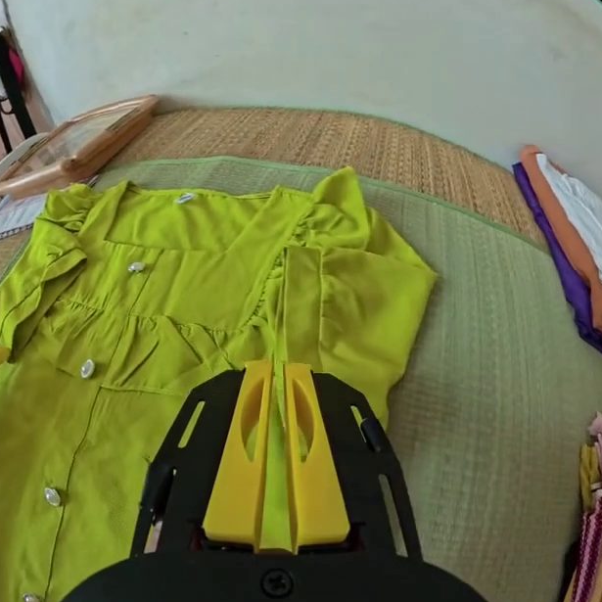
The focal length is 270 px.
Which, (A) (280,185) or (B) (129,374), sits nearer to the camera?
(B) (129,374)

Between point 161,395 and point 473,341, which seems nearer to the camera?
point 161,395

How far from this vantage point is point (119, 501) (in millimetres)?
182

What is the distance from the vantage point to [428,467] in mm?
222

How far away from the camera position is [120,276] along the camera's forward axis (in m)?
0.331

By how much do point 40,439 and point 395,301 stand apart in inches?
18.24

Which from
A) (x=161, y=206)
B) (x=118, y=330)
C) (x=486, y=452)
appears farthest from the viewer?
(x=161, y=206)

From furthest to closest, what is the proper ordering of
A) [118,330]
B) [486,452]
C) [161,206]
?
[161,206] > [118,330] > [486,452]

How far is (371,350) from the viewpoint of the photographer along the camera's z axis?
284 millimetres

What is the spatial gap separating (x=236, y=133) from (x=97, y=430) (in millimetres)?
621

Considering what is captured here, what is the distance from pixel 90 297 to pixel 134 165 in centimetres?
35.9

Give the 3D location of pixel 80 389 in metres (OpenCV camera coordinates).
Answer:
(-0.258, 0.088, 0.245)

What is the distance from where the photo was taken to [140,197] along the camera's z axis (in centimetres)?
44.1

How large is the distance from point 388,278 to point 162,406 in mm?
296

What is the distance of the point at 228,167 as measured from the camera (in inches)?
18.61

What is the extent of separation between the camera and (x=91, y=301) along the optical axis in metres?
0.312

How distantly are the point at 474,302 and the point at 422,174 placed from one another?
0.968 feet

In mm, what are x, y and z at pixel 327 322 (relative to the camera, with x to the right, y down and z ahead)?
(28, 22, 295)

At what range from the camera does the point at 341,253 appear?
328 mm

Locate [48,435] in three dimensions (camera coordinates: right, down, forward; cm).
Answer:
(-29.8, 13.6, 20.7)

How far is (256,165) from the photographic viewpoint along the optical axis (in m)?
0.482

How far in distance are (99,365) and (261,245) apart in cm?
25.0
